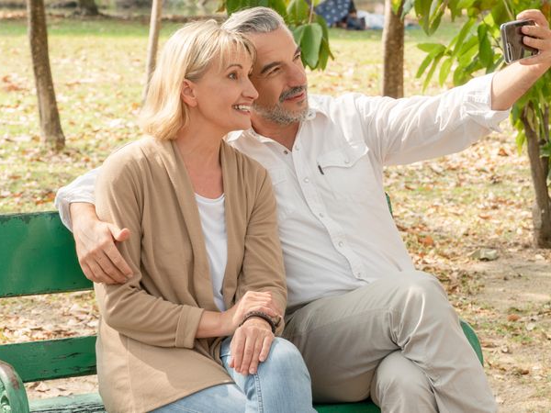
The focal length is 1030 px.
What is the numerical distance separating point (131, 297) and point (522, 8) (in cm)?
307

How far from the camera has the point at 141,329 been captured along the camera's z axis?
284 centimetres

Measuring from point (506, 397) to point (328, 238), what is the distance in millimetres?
1642

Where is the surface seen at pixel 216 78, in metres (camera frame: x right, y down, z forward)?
(-0.17, -0.38, 3.03)

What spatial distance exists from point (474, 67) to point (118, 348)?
3035 mm

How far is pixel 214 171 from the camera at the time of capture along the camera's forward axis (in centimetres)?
312

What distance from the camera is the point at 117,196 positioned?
2.91m

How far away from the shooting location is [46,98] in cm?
956

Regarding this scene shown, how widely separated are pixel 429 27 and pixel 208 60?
6.04 feet

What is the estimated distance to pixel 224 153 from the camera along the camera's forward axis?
3142 mm

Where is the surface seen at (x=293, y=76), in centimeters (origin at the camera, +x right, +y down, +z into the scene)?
(6, -43, 343)

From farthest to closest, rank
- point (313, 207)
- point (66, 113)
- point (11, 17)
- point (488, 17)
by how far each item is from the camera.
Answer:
1. point (11, 17)
2. point (66, 113)
3. point (488, 17)
4. point (313, 207)

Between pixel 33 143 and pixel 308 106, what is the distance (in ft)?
23.0

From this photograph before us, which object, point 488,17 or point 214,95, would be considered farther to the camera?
point 488,17

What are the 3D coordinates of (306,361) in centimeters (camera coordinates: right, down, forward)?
(9, 47, 313)

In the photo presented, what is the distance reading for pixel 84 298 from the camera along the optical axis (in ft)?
19.4

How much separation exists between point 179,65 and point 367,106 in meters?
0.81

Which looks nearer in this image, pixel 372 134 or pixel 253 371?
pixel 253 371

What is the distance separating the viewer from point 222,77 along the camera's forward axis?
3046mm

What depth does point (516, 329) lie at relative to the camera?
5.40 metres

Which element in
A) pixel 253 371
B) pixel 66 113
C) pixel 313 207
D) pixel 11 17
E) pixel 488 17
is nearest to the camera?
pixel 253 371

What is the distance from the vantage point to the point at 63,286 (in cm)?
321

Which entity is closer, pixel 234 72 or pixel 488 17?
pixel 234 72
